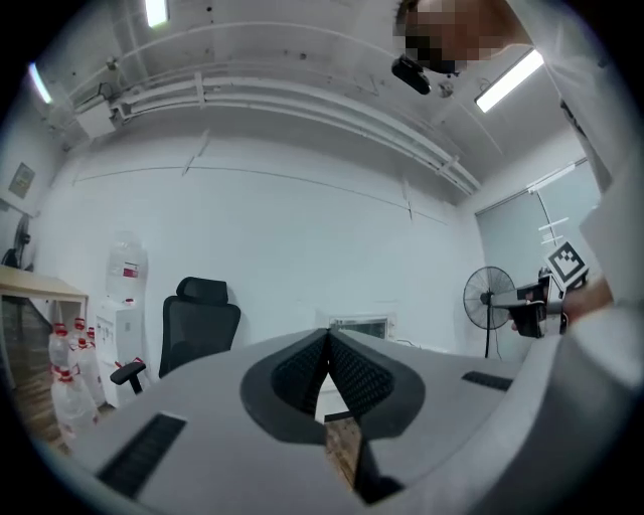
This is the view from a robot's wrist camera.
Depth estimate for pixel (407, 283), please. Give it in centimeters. 138.4 cm
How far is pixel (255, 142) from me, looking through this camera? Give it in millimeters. 1283 mm
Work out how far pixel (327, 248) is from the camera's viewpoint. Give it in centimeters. 122.9 cm
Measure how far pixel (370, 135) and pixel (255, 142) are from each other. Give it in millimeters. 1210 mm
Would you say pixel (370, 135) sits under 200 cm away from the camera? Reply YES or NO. YES
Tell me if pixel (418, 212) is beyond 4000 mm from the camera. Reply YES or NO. NO
